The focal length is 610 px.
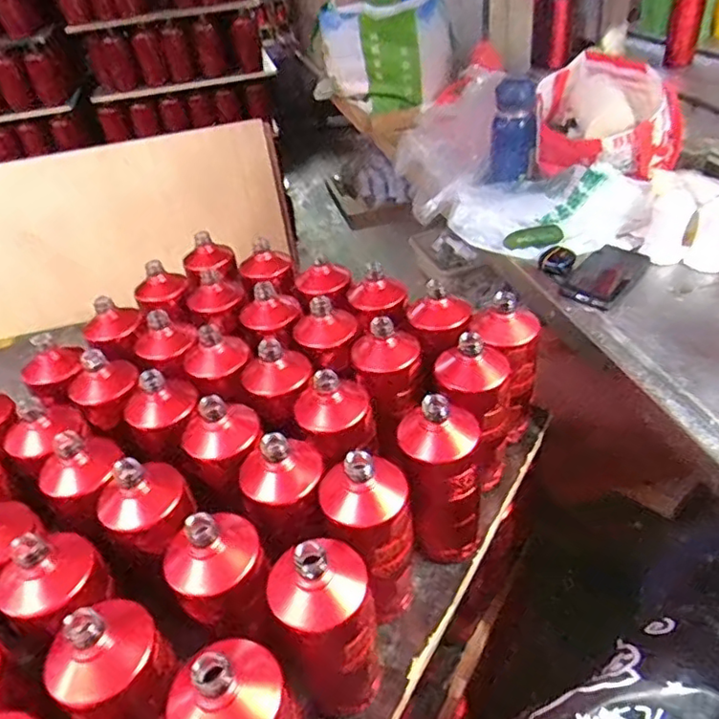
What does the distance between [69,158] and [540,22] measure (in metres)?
1.47

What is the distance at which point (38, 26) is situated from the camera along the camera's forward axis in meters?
1.84

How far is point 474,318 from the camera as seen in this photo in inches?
28.84

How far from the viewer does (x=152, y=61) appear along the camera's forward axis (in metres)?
1.97

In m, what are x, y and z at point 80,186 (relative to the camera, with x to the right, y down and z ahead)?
(-0.917, -0.568, 2.008)

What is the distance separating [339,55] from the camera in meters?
1.43

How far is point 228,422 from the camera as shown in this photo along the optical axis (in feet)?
2.10

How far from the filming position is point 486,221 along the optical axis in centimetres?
100.3

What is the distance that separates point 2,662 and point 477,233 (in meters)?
0.83

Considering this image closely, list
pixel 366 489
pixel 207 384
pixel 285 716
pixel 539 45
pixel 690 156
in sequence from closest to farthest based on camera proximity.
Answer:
1. pixel 285 716
2. pixel 366 489
3. pixel 207 384
4. pixel 690 156
5. pixel 539 45

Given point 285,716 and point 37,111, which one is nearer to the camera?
point 285,716

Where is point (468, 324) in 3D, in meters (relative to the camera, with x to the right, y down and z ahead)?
(0.130, -0.042, 0.731)

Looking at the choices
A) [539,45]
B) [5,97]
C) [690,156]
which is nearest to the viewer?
[690,156]

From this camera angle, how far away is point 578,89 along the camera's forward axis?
3.526 ft

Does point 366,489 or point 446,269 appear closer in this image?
point 366,489

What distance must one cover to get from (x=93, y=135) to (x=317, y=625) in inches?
79.64

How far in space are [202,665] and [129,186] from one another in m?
1.95

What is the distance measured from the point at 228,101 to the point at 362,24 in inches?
34.80

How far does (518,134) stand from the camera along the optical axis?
1.04 meters

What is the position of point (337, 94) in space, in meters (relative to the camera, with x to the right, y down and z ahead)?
(-0.054, -0.671, 1.542)

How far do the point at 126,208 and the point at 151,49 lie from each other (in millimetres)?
514

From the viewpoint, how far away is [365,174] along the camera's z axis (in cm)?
281.3

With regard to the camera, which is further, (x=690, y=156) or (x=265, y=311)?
(x=690, y=156)
